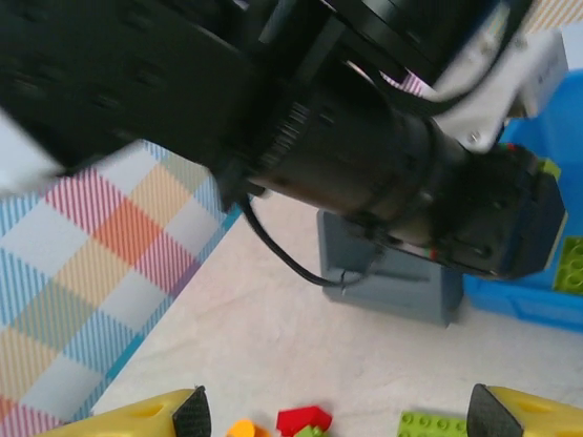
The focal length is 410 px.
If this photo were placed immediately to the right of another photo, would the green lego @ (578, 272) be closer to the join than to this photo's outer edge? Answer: no
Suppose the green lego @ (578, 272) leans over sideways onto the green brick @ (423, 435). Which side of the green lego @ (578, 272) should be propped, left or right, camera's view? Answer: left
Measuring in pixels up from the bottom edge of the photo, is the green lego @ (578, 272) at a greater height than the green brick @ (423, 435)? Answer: yes
